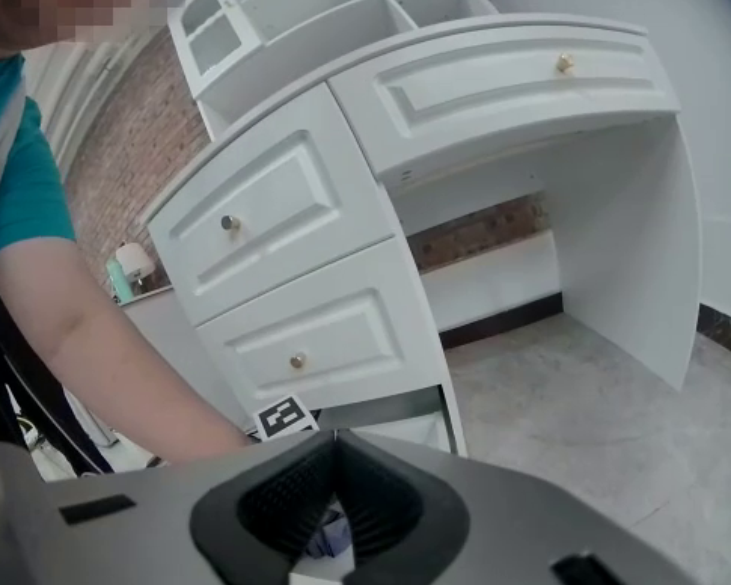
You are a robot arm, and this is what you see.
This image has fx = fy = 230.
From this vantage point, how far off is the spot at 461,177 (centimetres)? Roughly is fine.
65 cm
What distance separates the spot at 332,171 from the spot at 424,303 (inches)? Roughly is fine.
8 in
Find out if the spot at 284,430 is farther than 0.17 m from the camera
Yes
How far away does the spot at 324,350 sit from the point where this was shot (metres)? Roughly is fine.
0.31 m
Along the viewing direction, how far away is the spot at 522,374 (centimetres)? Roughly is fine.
59 cm
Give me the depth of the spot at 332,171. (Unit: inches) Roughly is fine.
10 in
